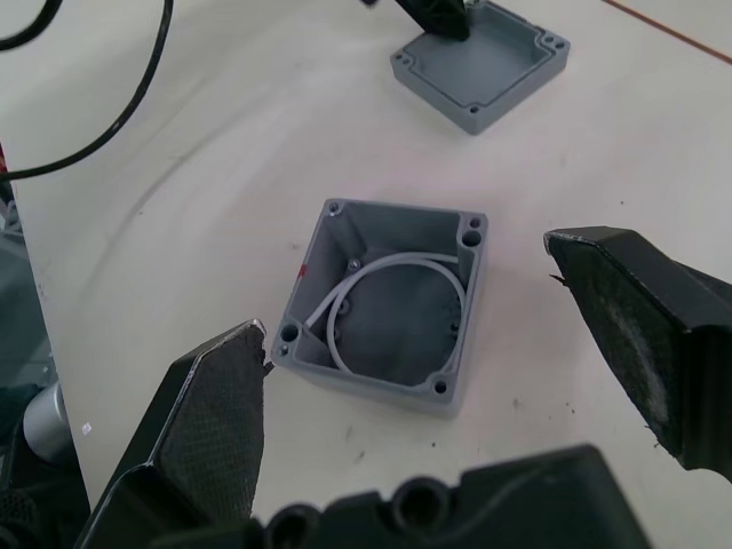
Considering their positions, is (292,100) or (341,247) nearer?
(341,247)

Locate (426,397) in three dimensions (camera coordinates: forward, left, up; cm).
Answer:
(15.3, -2.0, -4.3)

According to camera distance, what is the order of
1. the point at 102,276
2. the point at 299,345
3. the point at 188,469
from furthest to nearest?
the point at 102,276 → the point at 299,345 → the point at 188,469

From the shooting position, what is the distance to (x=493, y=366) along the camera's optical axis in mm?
190

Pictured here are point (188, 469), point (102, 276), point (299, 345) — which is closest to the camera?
point (188, 469)

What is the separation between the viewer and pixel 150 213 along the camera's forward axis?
0.829 ft

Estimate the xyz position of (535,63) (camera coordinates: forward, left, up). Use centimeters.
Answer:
(26.0, -9.9, 12.2)

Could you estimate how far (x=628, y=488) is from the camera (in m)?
0.17

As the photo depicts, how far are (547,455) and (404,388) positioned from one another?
4.25 inches

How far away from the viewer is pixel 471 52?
27.3cm

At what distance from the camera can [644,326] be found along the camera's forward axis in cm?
7.0

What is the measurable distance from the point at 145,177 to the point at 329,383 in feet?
0.58

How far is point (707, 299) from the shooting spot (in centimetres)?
6.3

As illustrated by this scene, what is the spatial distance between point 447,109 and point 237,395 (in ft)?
0.71

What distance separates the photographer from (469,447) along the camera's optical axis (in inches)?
6.94

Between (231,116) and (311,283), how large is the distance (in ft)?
0.51

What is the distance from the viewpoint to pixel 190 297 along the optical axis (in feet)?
0.74

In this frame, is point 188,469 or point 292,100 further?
point 292,100

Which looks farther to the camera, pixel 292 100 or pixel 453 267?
pixel 292 100

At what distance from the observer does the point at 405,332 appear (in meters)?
0.19

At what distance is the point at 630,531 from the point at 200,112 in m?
0.30

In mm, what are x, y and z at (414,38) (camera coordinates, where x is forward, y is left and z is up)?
(296, -32, 155)

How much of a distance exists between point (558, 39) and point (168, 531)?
28.4cm
